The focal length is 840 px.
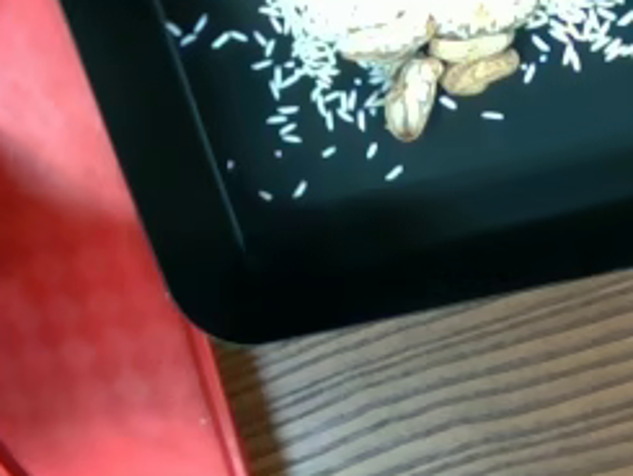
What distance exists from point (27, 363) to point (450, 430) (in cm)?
16.5

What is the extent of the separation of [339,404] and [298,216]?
72 mm

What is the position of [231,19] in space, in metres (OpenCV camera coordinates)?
(-0.025, -0.067, 0.264)

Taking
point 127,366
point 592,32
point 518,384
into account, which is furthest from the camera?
point 127,366

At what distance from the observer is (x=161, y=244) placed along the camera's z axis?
26.1cm

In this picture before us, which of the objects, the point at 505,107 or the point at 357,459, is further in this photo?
the point at 357,459

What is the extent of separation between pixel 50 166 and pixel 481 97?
0.504 feet

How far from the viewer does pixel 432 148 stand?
25.9 centimetres

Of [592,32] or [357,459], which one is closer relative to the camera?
[592,32]

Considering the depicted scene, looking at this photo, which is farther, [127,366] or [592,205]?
[127,366]

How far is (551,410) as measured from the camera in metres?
0.279

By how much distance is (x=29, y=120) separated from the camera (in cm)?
30.2

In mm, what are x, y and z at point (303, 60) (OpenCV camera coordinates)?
(-3, -55, 261)

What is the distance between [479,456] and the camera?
29.2 cm

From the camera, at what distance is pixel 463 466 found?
296 mm

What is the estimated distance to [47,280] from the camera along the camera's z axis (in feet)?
1.056

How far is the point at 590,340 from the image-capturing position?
0.267 metres

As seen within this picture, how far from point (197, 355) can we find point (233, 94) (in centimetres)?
9.8

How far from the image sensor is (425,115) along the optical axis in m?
0.253

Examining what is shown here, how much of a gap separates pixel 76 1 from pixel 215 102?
0.051m

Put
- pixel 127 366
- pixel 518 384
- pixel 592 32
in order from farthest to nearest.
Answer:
1. pixel 127 366
2. pixel 518 384
3. pixel 592 32

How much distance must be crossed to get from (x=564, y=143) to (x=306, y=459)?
15.1 cm

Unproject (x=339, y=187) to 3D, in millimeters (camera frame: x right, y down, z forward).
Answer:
(8, -16, 272)
